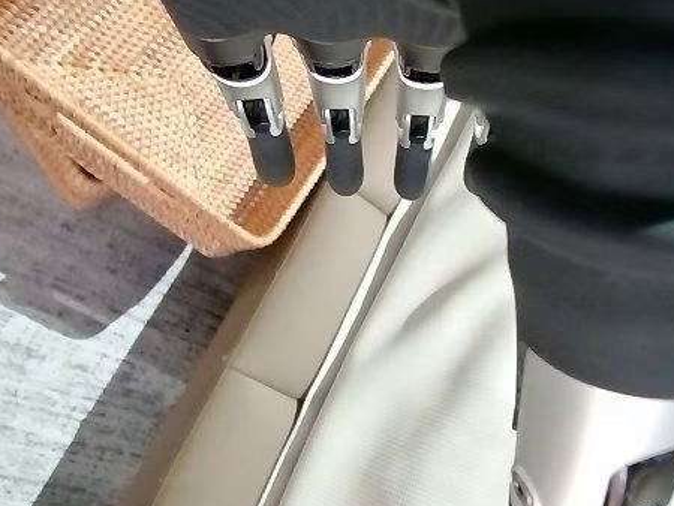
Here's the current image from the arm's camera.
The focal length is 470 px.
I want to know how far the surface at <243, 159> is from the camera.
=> about 20.9 inches
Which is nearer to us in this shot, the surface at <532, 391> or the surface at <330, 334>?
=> the surface at <532, 391>
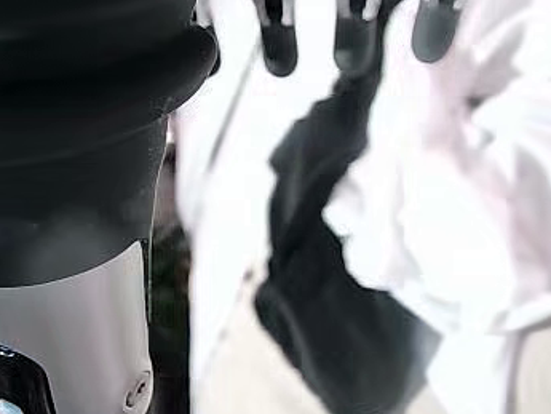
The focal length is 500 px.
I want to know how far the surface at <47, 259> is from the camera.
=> about 2.6 inches
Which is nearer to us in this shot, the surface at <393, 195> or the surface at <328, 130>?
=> the surface at <393, 195>
